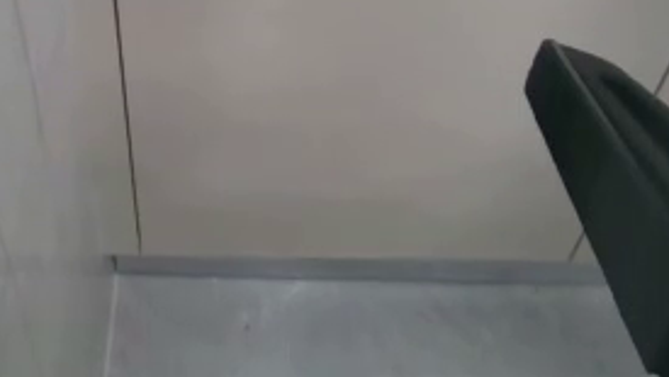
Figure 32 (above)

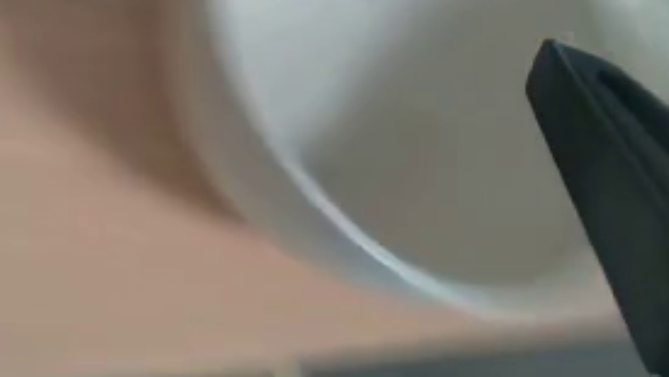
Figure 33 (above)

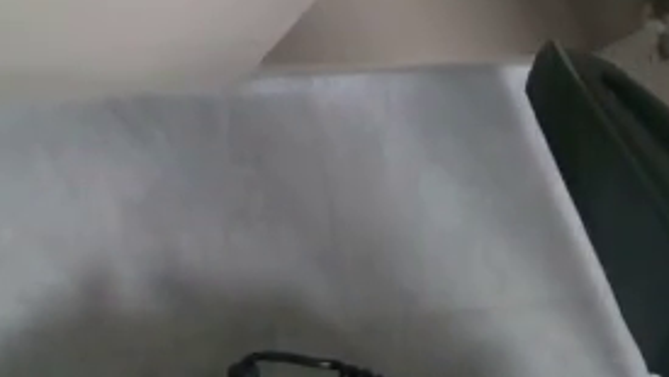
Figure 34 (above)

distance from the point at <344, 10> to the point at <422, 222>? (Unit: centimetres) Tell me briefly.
Around 24.2 cm.
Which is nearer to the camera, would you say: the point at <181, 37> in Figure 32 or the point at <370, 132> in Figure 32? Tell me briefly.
The point at <181, 37> in Figure 32.
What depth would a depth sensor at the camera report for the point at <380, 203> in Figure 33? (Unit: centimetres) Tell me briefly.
Its depth is about 23.8 cm.
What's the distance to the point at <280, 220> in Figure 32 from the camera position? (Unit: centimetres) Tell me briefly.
Its depth is about 68.2 cm.
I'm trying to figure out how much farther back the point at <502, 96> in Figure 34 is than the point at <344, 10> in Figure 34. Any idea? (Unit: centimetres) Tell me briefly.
Depth difference is 19.5 cm.
